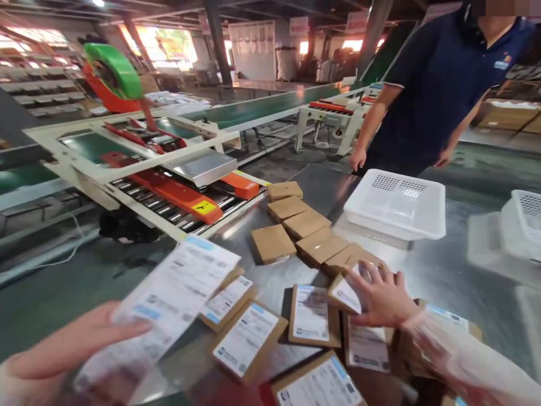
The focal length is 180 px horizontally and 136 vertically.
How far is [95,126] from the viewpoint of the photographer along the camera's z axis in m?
0.82

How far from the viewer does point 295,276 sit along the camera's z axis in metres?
0.53

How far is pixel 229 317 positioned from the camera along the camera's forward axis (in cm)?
42.2

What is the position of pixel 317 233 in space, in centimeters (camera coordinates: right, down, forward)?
(16.4, 13.9, 61.1)

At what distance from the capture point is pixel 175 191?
0.77 meters

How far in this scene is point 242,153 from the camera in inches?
121.56

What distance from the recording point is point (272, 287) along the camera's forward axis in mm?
523

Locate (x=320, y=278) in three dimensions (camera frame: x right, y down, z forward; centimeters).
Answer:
(15.7, 31.3, 54.7)

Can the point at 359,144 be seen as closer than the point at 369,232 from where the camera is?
No

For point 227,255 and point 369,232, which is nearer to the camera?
point 227,255

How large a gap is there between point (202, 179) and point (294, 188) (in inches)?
15.10

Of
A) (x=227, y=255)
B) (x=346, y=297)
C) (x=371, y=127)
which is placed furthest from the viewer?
(x=371, y=127)

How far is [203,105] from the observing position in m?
2.39

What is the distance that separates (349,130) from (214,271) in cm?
220.2

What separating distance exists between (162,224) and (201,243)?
23.77 inches

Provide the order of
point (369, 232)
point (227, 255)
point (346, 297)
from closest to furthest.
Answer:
point (227, 255)
point (346, 297)
point (369, 232)

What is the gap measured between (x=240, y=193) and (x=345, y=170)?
126.2 cm

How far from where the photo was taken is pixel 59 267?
1290mm

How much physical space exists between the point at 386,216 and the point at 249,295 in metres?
0.64

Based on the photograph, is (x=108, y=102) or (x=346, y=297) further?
(x=108, y=102)

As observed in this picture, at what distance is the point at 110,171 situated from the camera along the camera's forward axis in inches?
22.91

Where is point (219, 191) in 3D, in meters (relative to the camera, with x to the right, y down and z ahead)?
(-0.257, -0.074, 0.928)

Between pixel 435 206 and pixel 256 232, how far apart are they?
65.1 centimetres
